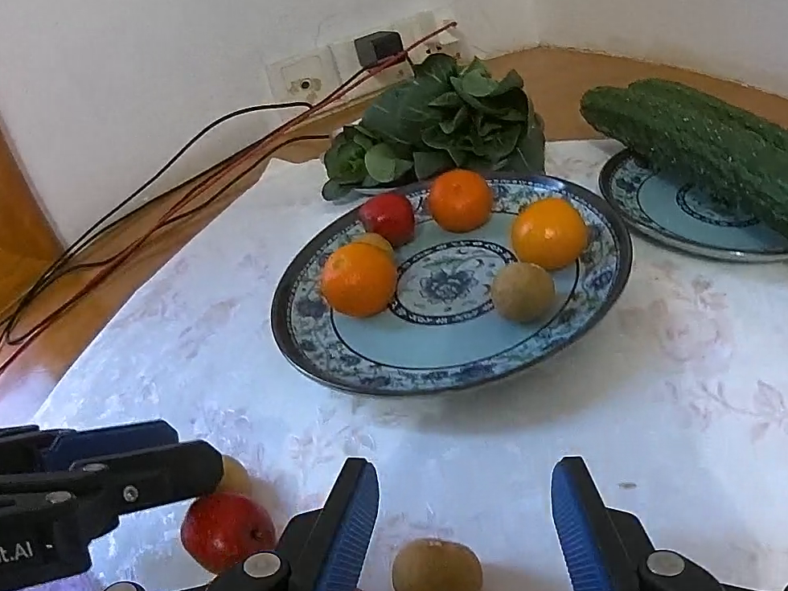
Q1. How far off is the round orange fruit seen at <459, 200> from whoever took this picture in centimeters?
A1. around 25.6 centimeters

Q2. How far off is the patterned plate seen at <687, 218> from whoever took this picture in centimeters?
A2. around 24.8 centimeters

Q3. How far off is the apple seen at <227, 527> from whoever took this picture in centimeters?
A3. around 13.9 centimeters

